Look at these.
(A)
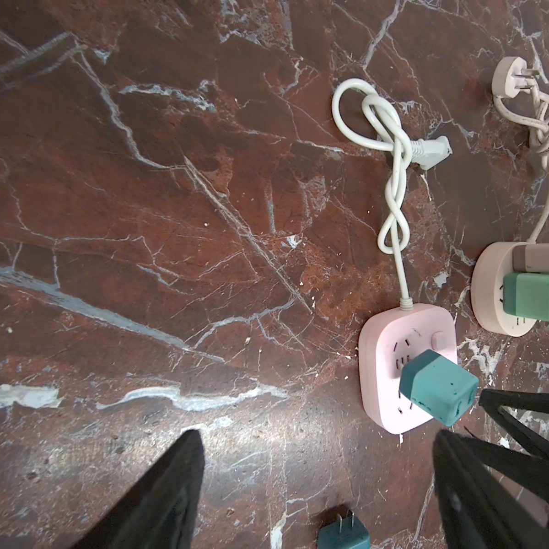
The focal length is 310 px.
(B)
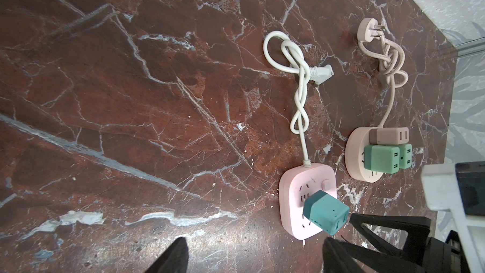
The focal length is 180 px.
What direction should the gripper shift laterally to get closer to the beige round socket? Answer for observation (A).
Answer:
right
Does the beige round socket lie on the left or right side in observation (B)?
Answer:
right
